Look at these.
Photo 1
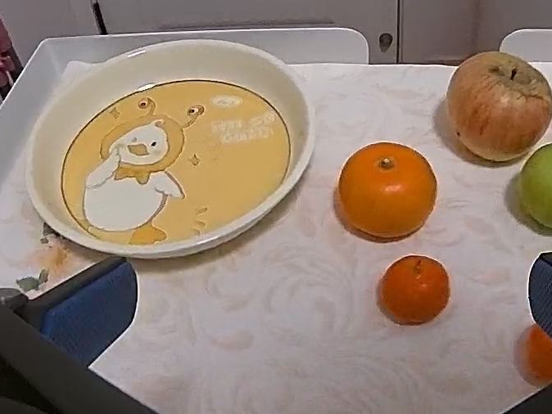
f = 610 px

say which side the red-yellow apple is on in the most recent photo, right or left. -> right
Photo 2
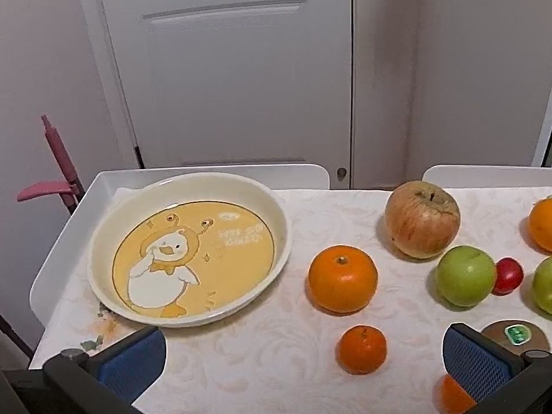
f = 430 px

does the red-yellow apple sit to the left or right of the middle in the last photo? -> right
